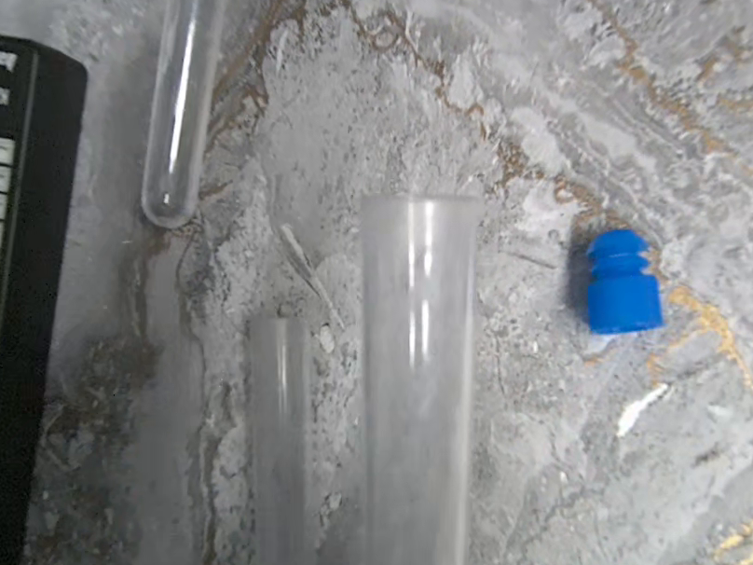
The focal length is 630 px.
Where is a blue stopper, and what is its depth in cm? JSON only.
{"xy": [622, 289], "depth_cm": 13.2}
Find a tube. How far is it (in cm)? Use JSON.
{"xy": [174, 83], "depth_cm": 17.0}
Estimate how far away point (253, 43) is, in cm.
16.5
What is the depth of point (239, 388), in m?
0.168
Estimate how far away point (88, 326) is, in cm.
17.9
